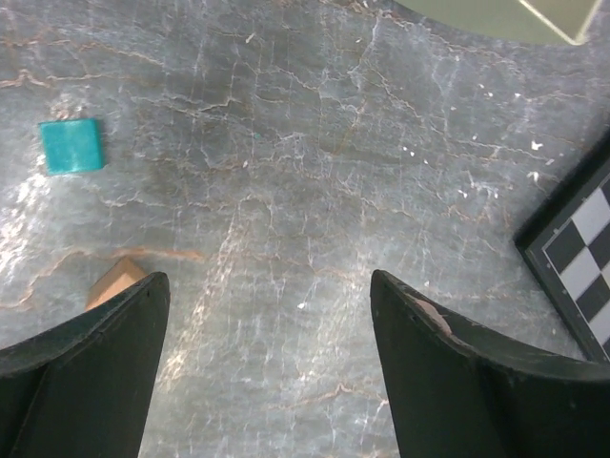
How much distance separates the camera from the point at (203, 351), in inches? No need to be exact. The depth is 11 in.
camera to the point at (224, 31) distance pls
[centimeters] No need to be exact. 23 cm or so.
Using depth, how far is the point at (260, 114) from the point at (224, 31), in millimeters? It comes to 50 mm.
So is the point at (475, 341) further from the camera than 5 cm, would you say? yep
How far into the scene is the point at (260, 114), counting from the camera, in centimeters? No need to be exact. 25 cm, roughly.
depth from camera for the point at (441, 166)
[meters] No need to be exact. 0.31 m.
